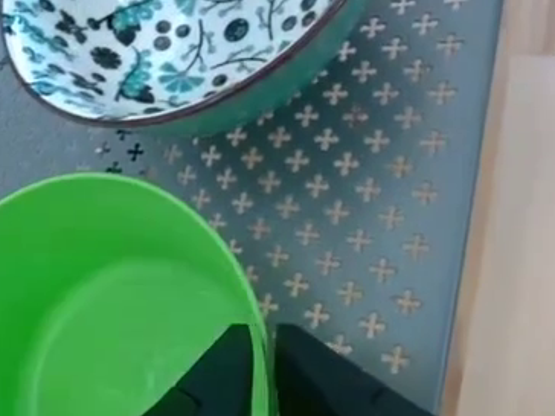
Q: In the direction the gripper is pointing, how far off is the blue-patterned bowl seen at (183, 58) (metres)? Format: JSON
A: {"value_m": 0.104}
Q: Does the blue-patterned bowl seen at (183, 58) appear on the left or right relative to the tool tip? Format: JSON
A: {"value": "left"}
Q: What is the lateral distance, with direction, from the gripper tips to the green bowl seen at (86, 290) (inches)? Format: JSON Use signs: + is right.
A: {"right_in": -2.0}
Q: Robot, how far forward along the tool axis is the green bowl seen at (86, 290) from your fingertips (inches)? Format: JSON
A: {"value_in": 1.7}
